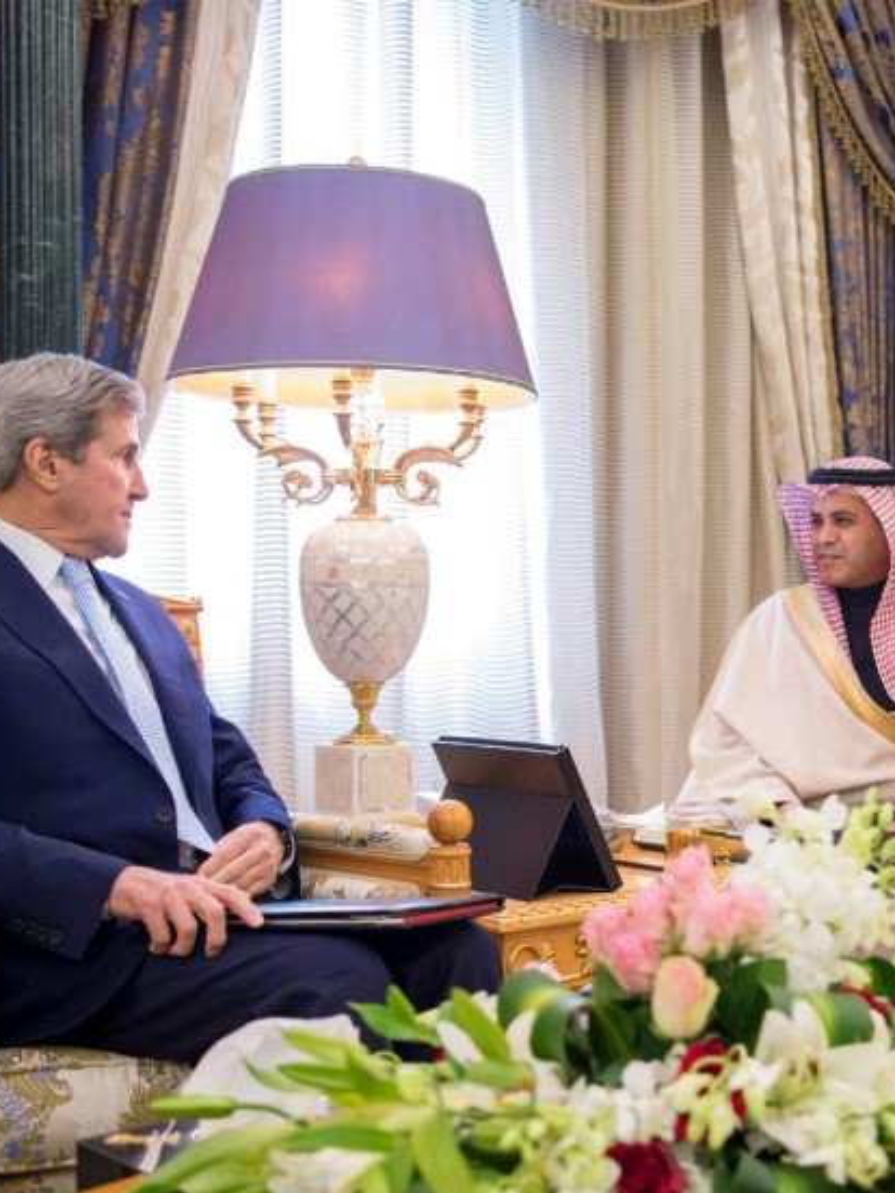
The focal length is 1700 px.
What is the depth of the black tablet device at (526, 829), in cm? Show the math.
Endpoints: (432, 743), (619, 887)
Physical size: about 40.8 cm
Apparent size = sqrt((619 - 432)^2 + (887 - 743)^2) = 236 px
Depth = focal length * physical size / apparent size = 1700 * 40.8 / 236 = 293.9 cm
